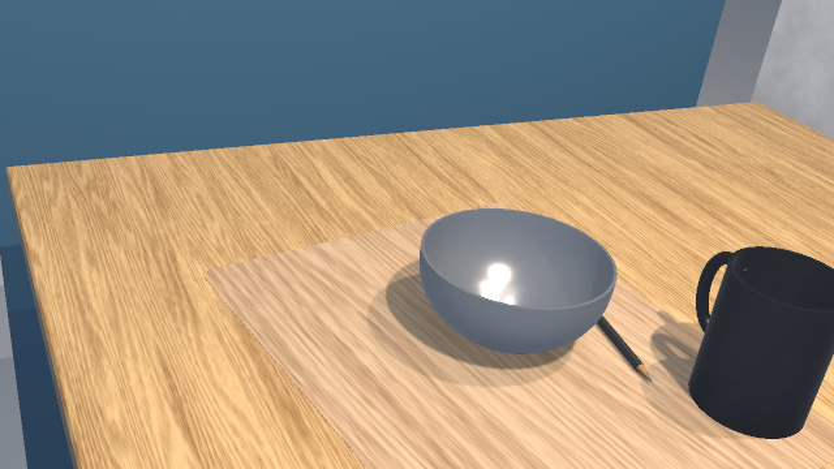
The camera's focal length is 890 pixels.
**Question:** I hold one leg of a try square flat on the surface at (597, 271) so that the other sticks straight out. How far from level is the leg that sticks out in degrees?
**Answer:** 9

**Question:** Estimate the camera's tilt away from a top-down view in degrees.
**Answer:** 61

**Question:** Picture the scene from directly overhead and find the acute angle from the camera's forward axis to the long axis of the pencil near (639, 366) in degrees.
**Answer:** 22

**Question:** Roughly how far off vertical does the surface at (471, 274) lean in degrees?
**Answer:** 46

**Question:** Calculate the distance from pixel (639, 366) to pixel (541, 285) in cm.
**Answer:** 11

